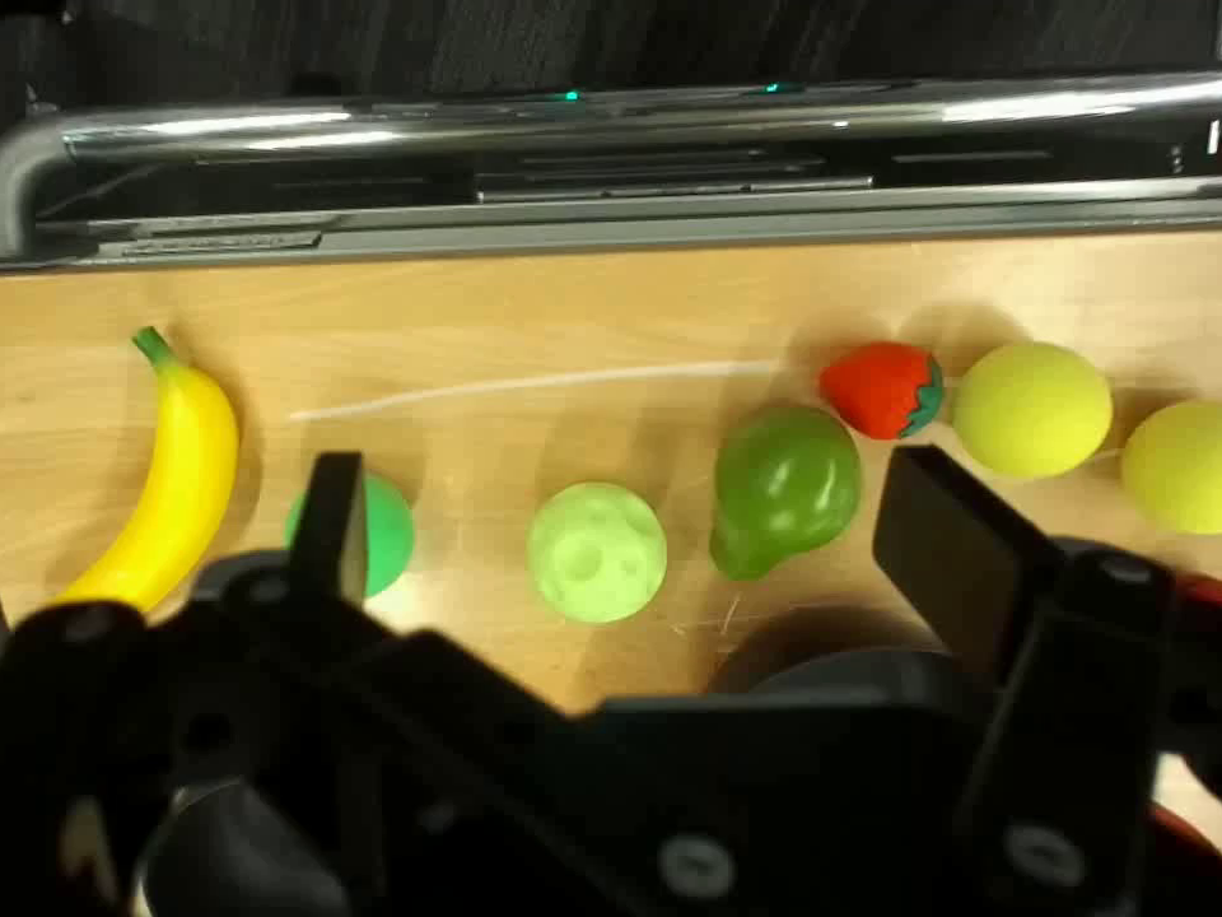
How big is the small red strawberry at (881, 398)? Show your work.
Actual size ≈ 4.3 cm
Endpoints: (881, 341), (881, 440)
Size in pixels = 440 - 341 = 99 px
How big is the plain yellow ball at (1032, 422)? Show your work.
Actual size ≈ 5.7 cm
Endpoints: (1032, 341), (1032, 479)
Size in pixels = 479 - 341 = 138 px
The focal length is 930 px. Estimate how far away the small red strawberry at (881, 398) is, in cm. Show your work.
Depth = focal length * actual size / size in pixels = 930 * 4.3 / 99 = 40.4 cm
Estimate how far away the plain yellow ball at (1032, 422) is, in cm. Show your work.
Depth = focal length * actual size / size in pixels = 930 * 5.7 / 138 = 38.4 cm
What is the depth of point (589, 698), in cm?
48.0
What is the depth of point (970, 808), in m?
0.071
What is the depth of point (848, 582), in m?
0.452
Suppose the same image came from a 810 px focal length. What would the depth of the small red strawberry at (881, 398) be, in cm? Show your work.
Depth = focal length * actual size / size in pixels = 810 * 4.3 / 99 = 35.2 cm
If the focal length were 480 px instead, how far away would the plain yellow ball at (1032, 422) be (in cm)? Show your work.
Depth = focal length * actual size / size in pixels = 480 * 5.7 / 138 = 19.8 cm
